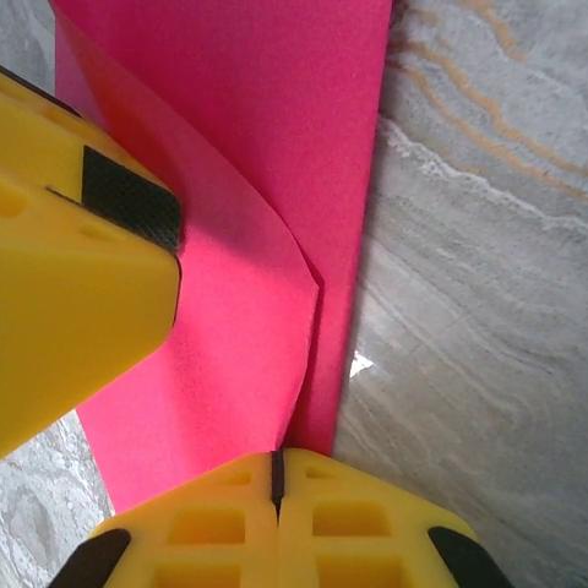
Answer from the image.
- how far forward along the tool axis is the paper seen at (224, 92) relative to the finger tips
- Roughly 1.1 in.
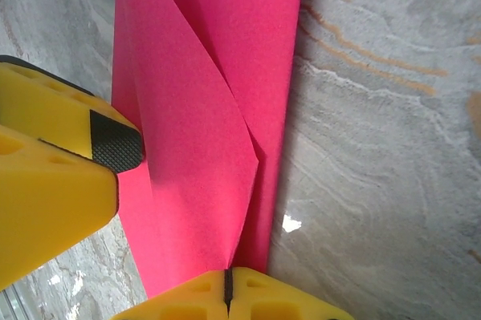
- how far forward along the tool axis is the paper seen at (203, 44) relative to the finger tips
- Roughly 1.4 in.
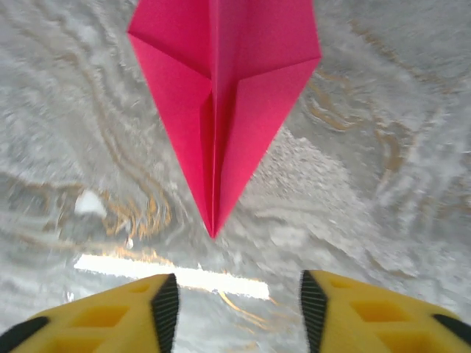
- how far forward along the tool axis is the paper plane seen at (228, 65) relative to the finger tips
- Roughly 3.3 in.
